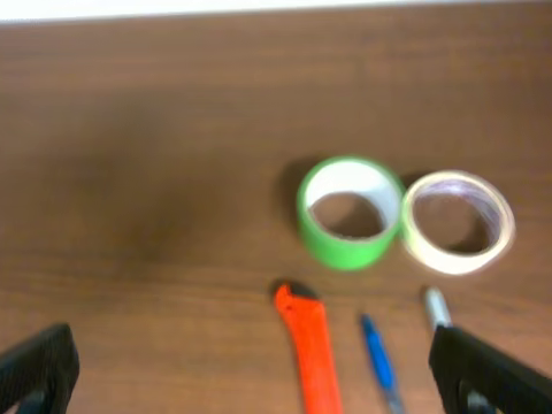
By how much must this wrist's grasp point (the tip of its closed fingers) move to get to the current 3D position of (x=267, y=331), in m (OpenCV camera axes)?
(-0.003, 0.072, 0.226)

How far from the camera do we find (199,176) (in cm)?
39.9

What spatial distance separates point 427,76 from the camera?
1.489 ft

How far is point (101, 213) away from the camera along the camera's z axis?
1.254ft

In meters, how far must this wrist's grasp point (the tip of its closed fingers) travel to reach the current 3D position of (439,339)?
0.046

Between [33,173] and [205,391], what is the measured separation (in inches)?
12.24

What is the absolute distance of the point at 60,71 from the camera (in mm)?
491

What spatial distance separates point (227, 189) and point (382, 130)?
0.600 feet

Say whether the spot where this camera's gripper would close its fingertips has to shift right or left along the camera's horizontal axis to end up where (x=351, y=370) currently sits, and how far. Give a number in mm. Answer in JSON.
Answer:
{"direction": "right", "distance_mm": 66}

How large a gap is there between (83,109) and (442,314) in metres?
0.456

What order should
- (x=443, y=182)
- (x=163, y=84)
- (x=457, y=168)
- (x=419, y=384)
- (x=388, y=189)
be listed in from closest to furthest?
1. (x=419, y=384)
2. (x=388, y=189)
3. (x=443, y=182)
4. (x=457, y=168)
5. (x=163, y=84)

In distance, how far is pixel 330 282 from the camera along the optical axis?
1.114ft

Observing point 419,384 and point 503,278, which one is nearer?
point 419,384

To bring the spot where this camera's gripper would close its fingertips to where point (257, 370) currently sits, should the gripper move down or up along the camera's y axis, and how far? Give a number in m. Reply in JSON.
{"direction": "down", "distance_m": 0.100}

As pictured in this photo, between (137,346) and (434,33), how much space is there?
50.5cm

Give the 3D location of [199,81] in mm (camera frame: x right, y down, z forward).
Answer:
(-97, -160, 468)

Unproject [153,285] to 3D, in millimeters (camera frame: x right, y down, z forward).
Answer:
(-115, 74, 343)

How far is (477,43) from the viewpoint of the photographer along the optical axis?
47.8 centimetres

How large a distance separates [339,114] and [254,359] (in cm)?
27.8

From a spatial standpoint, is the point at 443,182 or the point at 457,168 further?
the point at 457,168

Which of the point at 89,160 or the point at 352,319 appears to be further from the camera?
the point at 89,160

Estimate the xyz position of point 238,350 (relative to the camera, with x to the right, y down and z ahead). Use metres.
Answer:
(-0.032, 0.121, 0.314)

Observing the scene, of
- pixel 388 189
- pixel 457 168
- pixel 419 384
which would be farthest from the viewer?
pixel 457 168

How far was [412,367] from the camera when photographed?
30.4 cm

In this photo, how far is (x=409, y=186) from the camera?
38.3cm

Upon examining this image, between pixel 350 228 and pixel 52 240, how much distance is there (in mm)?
300

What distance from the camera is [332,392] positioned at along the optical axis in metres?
0.290
